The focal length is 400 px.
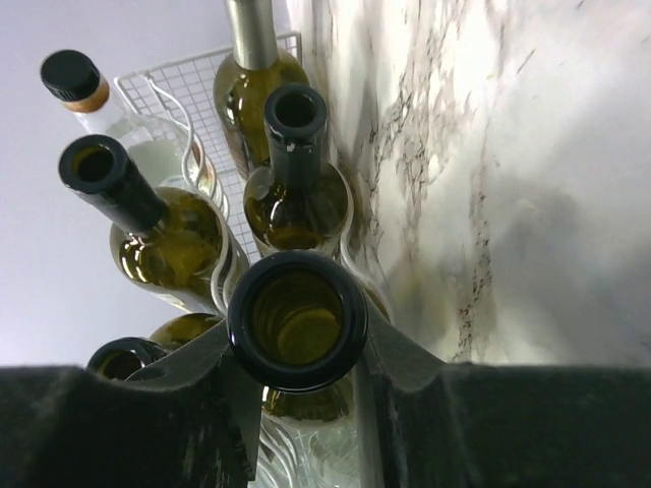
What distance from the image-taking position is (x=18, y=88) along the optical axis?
35.8cm

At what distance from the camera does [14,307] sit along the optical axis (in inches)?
25.13

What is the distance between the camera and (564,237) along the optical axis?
0.309ft

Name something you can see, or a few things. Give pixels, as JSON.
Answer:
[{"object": "wine bottle", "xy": [297, 320]}]

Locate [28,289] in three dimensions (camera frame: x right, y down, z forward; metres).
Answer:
(-0.466, 0.066, 0.613)

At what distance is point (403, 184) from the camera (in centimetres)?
19.2

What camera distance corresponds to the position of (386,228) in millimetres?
243

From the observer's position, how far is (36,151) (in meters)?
0.42

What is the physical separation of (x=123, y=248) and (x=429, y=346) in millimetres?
197

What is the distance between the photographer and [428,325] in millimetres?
217

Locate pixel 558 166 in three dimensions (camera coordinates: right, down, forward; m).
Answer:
(0.052, -0.018, 0.089)

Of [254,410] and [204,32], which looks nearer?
[254,410]

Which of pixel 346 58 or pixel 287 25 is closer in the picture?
pixel 346 58

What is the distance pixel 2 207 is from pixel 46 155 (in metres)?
0.10

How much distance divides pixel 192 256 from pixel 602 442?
0.841 ft

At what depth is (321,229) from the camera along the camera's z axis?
273 mm

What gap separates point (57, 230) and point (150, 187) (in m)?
0.42

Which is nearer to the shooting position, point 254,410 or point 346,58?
point 254,410
